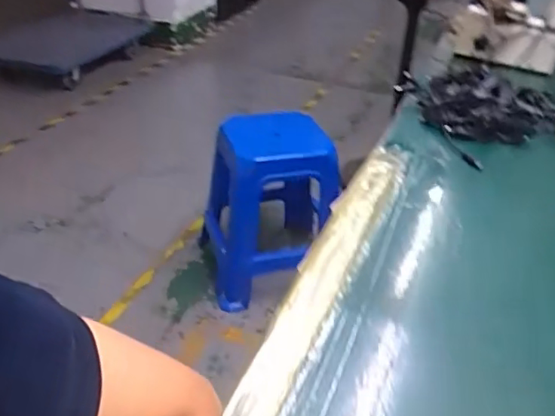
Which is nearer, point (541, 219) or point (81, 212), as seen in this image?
point (541, 219)

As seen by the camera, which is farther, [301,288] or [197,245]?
[197,245]

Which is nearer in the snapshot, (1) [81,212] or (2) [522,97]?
(2) [522,97]

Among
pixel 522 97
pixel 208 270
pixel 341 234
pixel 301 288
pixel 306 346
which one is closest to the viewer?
pixel 306 346

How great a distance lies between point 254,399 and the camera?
1.392ft

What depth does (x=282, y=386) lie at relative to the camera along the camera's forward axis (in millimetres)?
442

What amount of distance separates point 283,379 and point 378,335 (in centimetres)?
10.5

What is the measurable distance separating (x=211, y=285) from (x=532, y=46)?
43.52 inches

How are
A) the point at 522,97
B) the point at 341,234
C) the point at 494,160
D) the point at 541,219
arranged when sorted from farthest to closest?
the point at 522,97, the point at 494,160, the point at 541,219, the point at 341,234

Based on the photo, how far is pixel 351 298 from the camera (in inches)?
21.04

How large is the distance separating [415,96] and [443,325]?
488mm

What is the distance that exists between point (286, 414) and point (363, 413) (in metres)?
0.058

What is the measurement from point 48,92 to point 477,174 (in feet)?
7.585

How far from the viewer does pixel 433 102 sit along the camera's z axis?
89.3 cm

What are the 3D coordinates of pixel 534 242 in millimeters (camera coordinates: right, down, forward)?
(283, 38, 657)

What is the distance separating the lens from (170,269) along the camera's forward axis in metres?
1.852

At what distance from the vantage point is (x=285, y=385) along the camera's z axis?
444mm

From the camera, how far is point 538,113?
34.47 inches

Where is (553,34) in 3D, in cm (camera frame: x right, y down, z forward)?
(49.0, -30.9, 106.1)

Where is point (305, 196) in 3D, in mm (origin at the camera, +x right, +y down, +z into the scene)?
(85, -35, 1772)

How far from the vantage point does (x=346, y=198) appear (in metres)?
0.661

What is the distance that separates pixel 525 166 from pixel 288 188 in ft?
3.389

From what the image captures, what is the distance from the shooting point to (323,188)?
66.40 inches
